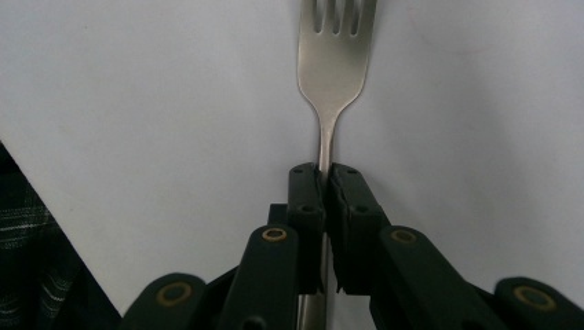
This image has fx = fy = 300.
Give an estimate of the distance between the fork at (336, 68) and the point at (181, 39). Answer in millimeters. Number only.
54
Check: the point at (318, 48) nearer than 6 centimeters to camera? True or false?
false
